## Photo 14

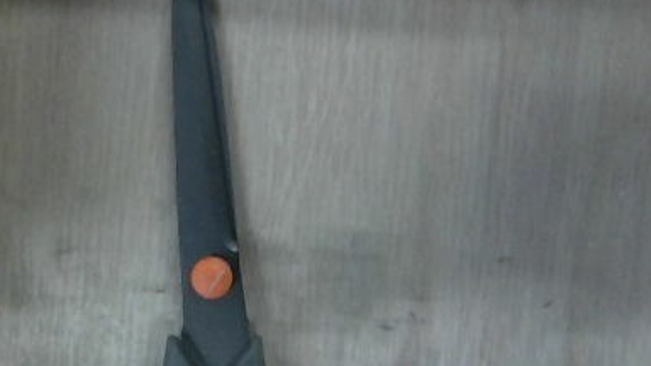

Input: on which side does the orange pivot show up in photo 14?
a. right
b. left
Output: b. left
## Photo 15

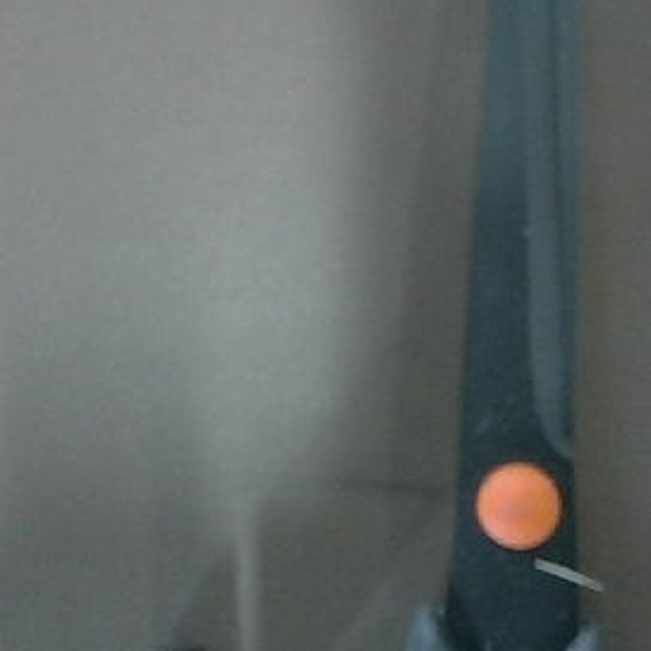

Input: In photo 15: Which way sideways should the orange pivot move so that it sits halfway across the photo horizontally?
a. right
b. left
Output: b. left
